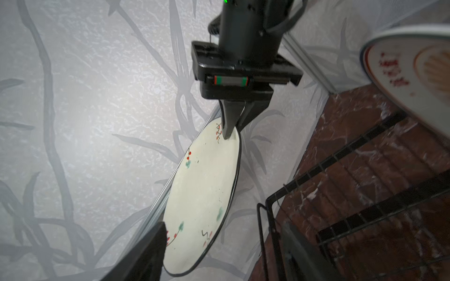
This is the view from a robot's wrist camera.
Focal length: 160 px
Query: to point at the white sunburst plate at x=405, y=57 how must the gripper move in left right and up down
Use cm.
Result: Right by 15.7 centimeters, up by 8.7 centimeters
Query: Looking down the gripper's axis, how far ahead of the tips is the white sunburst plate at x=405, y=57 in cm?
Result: About 8.9 centimeters
